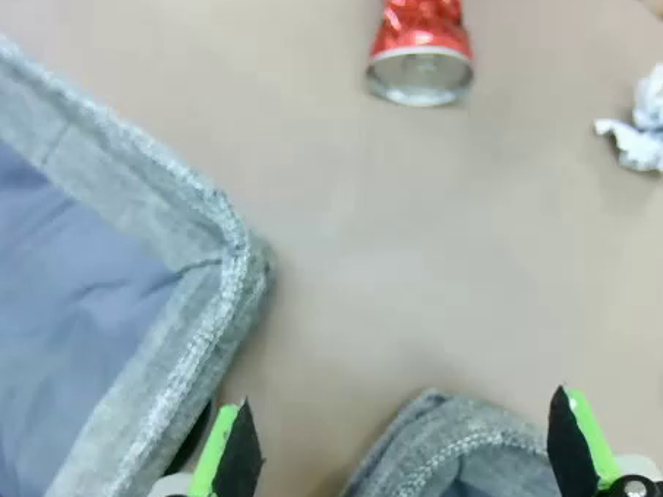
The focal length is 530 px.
Does the camera see the surface at (391, 488) from a shorter distance than the surface at (324, 297)? Answer yes or no.
Yes

Does the camera see the surface at (62, 431) from a shorter distance than the surface at (202, 103)? Answer yes or no.
Yes

depth from camera for the surface at (414, 145)
10.4 in

What is the direct line distance between the surface at (62, 431) and the surface at (646, 154)?
13.1 in

Is the surface at (433, 152) less than 6 in away from where the picture was taken? Answer yes or no.
No

How long would a straight line from the surface at (324, 297) to the surface at (433, 152) be?
3.6 in

From the camera, how far is the surface at (646, 154)?
9.9 in

